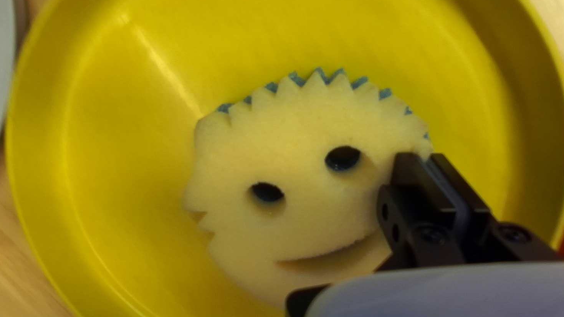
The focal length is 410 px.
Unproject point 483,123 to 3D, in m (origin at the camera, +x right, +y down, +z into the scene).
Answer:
(0.089, -0.015, 0.189)

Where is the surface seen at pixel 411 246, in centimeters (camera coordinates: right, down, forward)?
(3.4, 2.3, 11.0)

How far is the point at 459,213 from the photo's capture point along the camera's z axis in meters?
0.12

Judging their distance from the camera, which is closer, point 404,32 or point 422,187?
point 422,187

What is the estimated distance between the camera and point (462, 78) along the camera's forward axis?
185 millimetres

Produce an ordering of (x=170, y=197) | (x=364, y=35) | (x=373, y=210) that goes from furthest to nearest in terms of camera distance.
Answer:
(x=170, y=197) → (x=364, y=35) → (x=373, y=210)

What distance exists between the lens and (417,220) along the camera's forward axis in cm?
12.3

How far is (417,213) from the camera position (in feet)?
0.42

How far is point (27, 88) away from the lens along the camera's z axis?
0.600 feet

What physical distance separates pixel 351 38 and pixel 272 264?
0.10 meters

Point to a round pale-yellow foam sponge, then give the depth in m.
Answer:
(289, 201), 0.164 m

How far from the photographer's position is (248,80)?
0.635 ft

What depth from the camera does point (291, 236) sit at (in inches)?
6.69

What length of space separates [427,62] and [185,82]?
109 millimetres

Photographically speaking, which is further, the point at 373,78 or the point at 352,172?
the point at 373,78

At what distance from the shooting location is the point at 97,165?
0.693ft

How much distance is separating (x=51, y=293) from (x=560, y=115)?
0.28m
